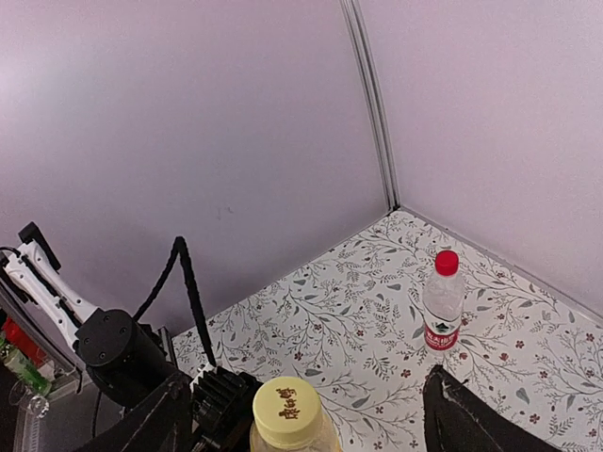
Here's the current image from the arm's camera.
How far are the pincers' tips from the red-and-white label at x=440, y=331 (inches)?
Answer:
~16.4 inches
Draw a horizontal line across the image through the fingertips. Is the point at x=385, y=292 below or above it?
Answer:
above
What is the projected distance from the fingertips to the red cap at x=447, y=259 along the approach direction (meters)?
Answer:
~0.261 meters
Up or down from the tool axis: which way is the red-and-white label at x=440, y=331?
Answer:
down
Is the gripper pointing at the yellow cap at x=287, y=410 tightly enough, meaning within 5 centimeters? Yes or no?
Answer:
yes
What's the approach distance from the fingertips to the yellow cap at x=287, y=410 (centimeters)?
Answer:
~1.1 centimeters
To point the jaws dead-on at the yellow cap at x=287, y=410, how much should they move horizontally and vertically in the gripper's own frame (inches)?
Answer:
0.3 inches to the left, 1.2 inches down
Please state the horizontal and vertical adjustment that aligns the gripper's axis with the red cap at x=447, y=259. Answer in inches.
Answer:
7.2 inches to the right, 4.5 inches down
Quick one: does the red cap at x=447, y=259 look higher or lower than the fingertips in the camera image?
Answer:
higher
